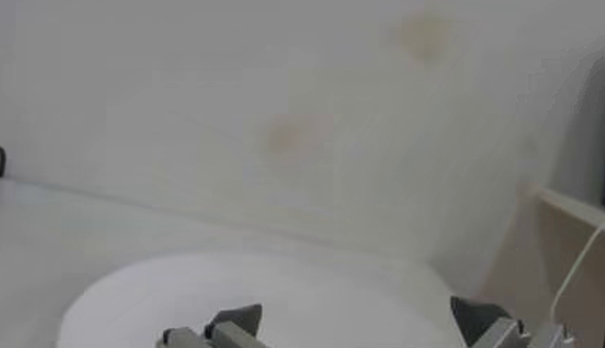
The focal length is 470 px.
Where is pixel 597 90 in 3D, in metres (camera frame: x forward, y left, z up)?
(0.702, -0.460, 0.131)

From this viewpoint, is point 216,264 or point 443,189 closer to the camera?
point 216,264

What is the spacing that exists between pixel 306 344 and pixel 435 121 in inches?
16.12

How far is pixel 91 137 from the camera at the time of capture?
2.125 ft

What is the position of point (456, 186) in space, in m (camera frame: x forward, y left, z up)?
(0.708, -0.239, -0.020)

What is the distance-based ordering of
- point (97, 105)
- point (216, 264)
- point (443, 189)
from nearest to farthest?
point (216, 264) < point (97, 105) < point (443, 189)

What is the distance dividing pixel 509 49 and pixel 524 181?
0.204 meters

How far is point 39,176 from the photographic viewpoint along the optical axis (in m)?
0.651

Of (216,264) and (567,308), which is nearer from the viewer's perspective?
(216,264)

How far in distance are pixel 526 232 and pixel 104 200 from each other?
2.097ft

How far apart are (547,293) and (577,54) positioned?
1.268 ft

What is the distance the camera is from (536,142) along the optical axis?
0.708 m

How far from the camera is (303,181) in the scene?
68.3 centimetres

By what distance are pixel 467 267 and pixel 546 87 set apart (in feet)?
0.999

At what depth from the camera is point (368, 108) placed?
2.207 ft

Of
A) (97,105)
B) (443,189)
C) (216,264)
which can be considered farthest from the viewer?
(443,189)

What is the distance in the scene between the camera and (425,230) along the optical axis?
2.348 ft

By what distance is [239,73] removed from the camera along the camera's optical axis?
64.9cm

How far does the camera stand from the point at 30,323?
362mm

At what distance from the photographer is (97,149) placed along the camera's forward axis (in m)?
0.651

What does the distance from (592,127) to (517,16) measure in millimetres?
218

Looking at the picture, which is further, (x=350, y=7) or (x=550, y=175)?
(x=550, y=175)

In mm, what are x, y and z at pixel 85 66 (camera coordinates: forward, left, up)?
(634, 279, 138)
